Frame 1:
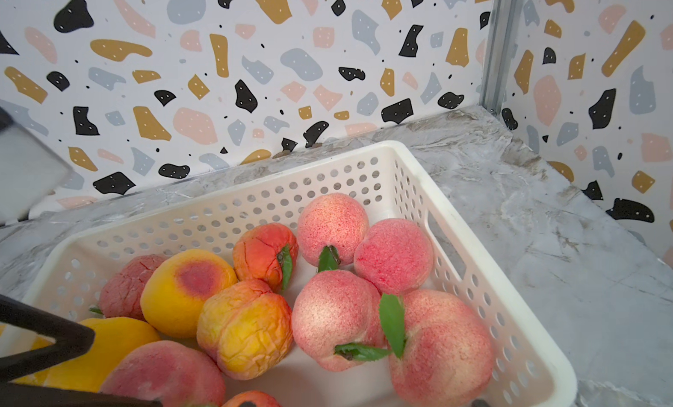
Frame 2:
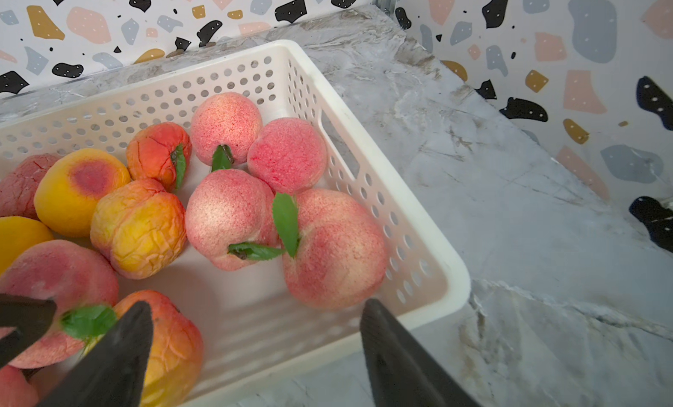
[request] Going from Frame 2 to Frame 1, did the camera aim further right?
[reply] no
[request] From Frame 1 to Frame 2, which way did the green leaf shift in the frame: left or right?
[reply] left
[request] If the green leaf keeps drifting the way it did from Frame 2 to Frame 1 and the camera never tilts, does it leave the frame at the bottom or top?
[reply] bottom
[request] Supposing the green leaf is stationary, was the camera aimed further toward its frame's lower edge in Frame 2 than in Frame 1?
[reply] yes
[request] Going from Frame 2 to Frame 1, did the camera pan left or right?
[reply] left
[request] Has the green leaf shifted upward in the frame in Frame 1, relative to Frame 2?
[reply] no
